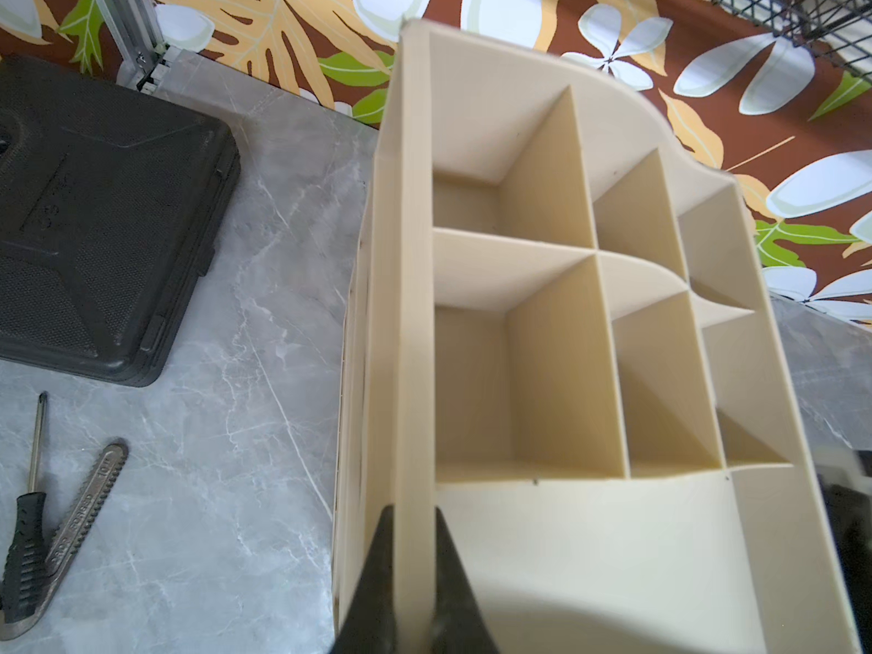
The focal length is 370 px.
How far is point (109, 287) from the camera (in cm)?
27.5
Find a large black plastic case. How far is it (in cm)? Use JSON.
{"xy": [45, 265], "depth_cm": 27.0}
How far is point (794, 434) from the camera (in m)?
0.139
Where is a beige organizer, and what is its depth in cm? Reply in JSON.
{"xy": [637, 531], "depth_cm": 13.9}
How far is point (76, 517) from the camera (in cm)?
27.5
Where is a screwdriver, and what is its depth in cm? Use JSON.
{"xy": [23, 570], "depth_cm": 24.9}
